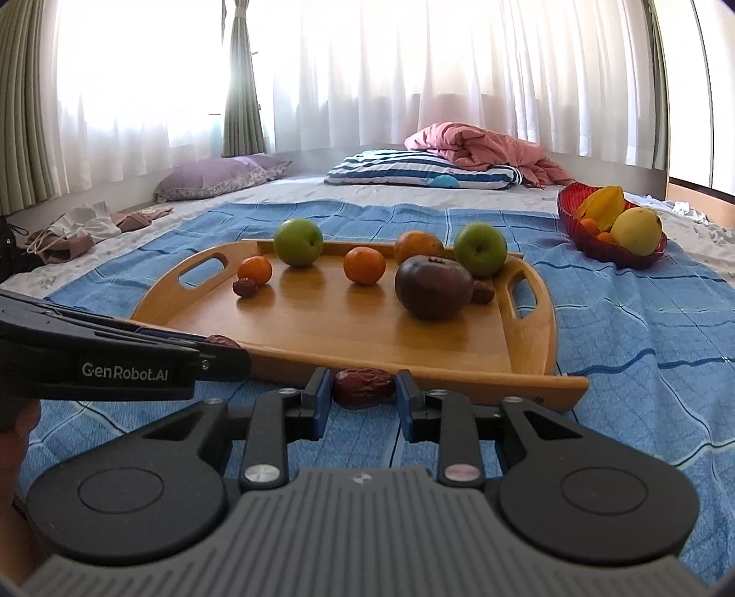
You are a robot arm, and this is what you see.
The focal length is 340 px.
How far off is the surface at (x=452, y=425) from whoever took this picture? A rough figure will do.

78 millimeters

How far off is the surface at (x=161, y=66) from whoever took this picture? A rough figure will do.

1108 millimeters

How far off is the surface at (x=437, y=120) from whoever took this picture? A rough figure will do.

1503 millimeters

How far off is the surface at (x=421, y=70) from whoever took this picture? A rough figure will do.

1413 millimeters

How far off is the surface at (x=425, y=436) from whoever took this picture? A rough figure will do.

95 millimeters

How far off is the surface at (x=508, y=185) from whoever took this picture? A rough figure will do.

1087 millimeters

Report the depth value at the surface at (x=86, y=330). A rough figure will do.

80 millimeters

